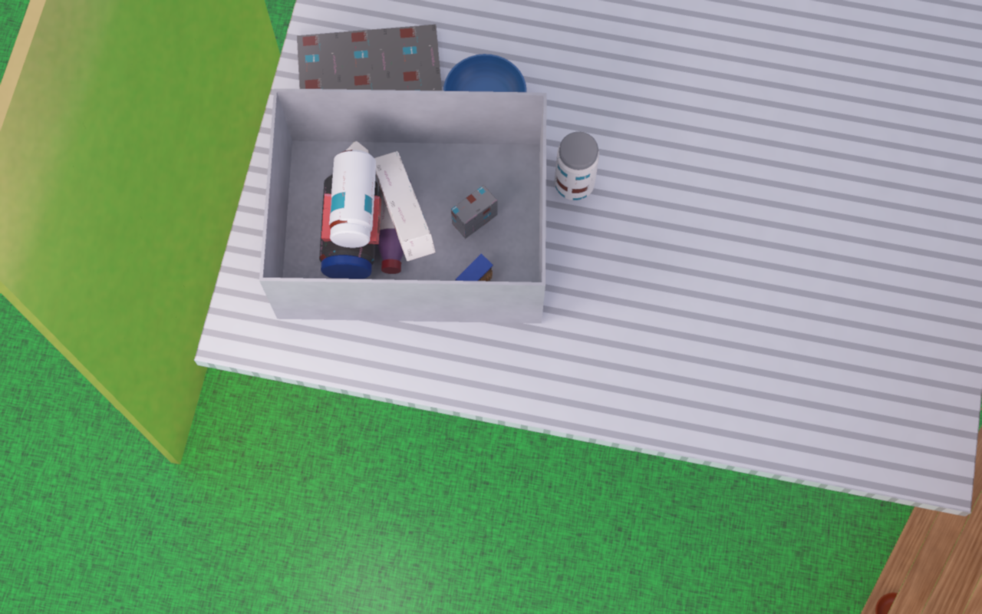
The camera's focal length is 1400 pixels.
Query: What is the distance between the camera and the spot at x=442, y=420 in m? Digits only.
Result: 2.96
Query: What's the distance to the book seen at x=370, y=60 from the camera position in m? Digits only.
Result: 2.24
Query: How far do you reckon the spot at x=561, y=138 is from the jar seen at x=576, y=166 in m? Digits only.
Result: 0.16
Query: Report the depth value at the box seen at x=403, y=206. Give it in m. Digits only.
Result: 2.02
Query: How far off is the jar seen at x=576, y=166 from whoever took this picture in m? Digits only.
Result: 2.06
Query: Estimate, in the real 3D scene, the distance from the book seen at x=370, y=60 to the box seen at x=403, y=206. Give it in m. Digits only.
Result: 0.34
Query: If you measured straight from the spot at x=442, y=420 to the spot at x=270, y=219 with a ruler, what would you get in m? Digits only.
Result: 1.04
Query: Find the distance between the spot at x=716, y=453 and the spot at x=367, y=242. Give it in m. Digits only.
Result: 0.59
